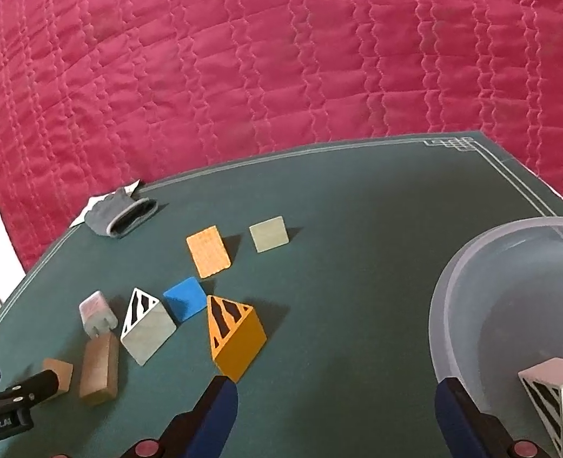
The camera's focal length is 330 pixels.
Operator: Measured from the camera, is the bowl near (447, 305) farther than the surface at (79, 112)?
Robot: no
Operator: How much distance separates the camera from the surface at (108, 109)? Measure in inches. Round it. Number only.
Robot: 23
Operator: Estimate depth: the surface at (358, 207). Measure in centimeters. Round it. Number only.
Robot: 33
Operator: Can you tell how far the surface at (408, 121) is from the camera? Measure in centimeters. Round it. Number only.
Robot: 52
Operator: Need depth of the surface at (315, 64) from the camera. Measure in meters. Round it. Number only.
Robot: 0.51
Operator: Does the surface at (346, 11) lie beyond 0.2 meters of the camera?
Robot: yes
